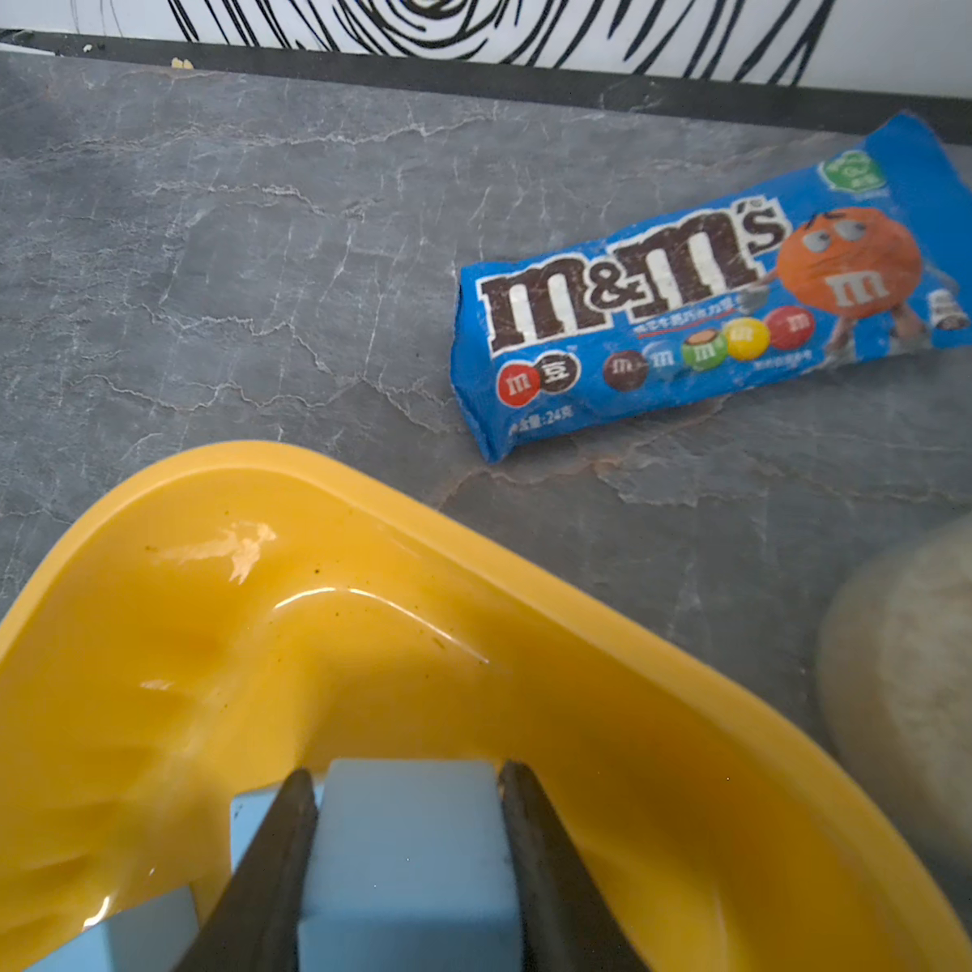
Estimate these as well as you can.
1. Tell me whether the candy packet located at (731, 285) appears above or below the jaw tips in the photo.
above
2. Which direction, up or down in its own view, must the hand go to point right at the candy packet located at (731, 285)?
up
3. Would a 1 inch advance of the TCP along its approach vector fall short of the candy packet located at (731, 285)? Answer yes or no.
yes
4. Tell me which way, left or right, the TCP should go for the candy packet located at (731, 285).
right
